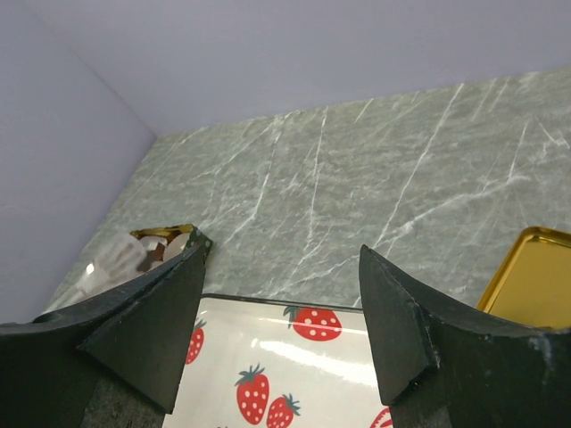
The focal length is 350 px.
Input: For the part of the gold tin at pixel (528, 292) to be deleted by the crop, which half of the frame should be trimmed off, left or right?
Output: Right
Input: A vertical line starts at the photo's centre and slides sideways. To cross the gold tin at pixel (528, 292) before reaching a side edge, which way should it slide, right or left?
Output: Right
